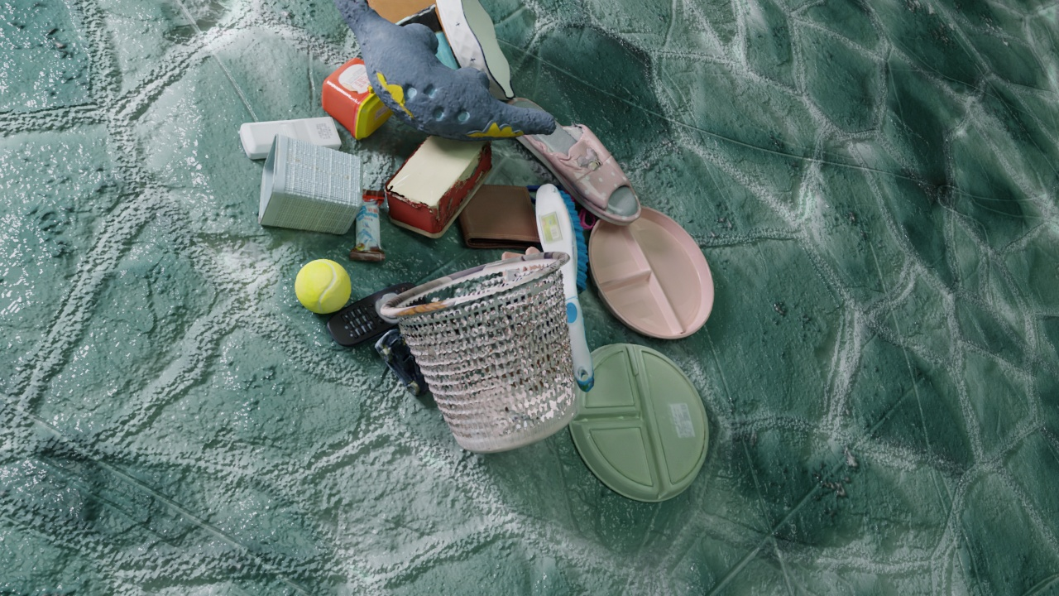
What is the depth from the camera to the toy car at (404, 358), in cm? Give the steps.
Opposite edges: (384, 333), (419, 396)
Actual size across the line of sight ≈ 8.9 cm
Size in pixels = sqrt((419 - 384)^2 + (396 - 333)^2) = 72 px
Focal length ≈ 760 px
Depth = focal length * actual size / size in pixels = 760 * 8.9 / 72 = 93.9 cm
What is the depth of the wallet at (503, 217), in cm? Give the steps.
Opposite edges: (458, 218), (535, 218)
Actual size across the line of sight ≈ 11.2 cm
Size in pixels = 535 - 458 = 77 px
Depth = focal length * actual size / size in pixels = 760 * 11.2 / 77 = 110.5 cm
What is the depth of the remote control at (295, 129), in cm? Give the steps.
Opposite edges: (241, 142), (338, 132)
Actual size across the line of sight ≈ 12.9 cm
Size in pixels = sqrt((338 - 241)^2 + (142 - 132)^2) = 98 px
Depth = focal length * actual size / size in pixels = 760 * 12.9 / 98 = 100.0 cm
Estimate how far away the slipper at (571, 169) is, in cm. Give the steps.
Opposite edges: (552, 132), (636, 219)
Actual size across the line of sight ≈ 18.6 cm
Size in pixels = sqrt((636 - 552)^2 + (219 - 132)^2) = 121 px
Depth = focal length * actual size / size in pixels = 760 * 18.6 / 121 = 116.8 cm
